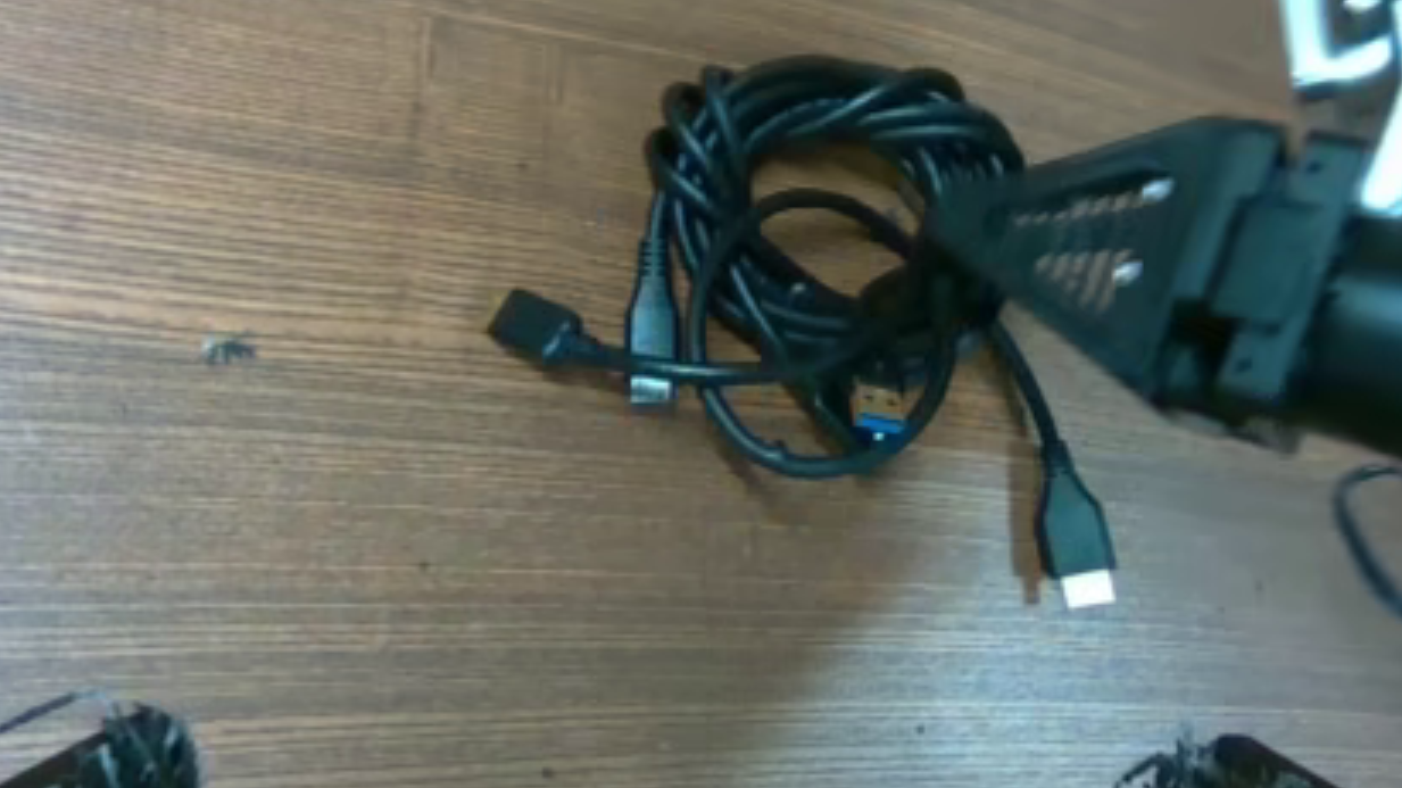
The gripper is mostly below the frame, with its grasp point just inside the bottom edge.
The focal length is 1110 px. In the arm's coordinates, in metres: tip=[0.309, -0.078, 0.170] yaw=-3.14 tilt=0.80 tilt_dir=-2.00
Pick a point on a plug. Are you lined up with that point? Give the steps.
Plug: at (1072, 523)
Spot straight below the gripper: (391, 710)
Offset right in the picture ≈ 0.206 m
Offset up in the picture ≈ 0.058 m
Picture right, in the arm's axes = (cos(yaw), sin(yaw)) = (cos(-3.14), sin(-3.14)) = (-1.000, -0.002)
Picture up, in the arm's axes = (-sin(yaw), cos(yaw)) = (0.002, -1.000)
Move = offset right * picture right + offset up * picture up = 0.206 * (-1.000, -0.002) + 0.058 * (0.002, -1.000) = (-0.206, -0.058) m
New position = tip + move = (0.309, -0.078) + (-0.206, -0.058) = (0.103, -0.136) m
Length of the move = sqrt((-0.206)^2 + (-0.058)^2) = 0.214 m
Lined up (within 0.02 m)? 0.214 >= 0.02, so no
